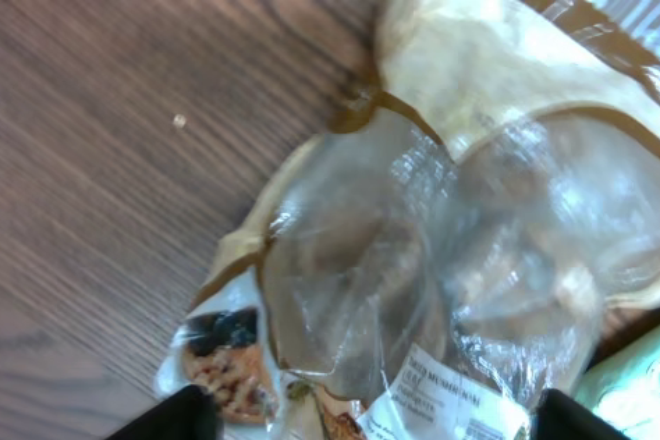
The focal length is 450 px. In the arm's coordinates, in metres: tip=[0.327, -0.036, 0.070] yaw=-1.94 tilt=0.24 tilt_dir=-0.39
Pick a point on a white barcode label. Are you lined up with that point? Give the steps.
White barcode label: at (460, 419)
Going straight down, the gripper lands at: (365, 378)
Error right in the picture ≈ 0.023 m
Error up in the picture ≈ -0.010 m
Picture right, in the arm's axes = (cos(yaw), sin(yaw)) = (cos(-1.94), sin(-1.94)) = (-0.361, -0.933)
Picture up, in the arm's axes = (-sin(yaw), cos(yaw)) = (0.933, -0.361)
Move = error right · picture right + error up · picture up = 0.023 · (-0.361, -0.933) + (-0.010) · (0.933, -0.361) = (-0.018, -0.018) m
New position = tip + move = (0.327, -0.036) + (-0.018, -0.018) = (0.309, -0.054) m
Length of the move = √((-0.018)² + (-0.018)²) = 0.025 m
Lined up (within 0.02 m)? 0.025 ≥ 0.02, so no
